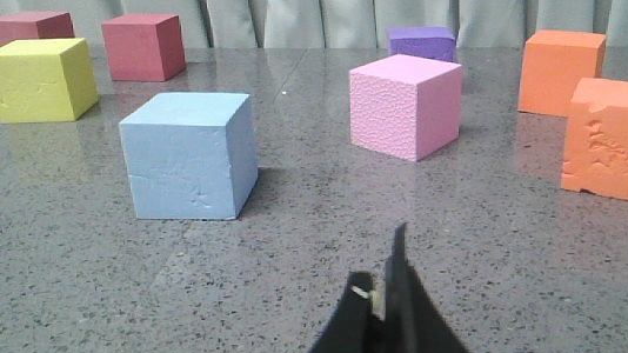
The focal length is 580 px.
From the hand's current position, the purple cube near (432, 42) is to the right.
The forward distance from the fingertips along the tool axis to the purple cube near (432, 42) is 0.44 meters.
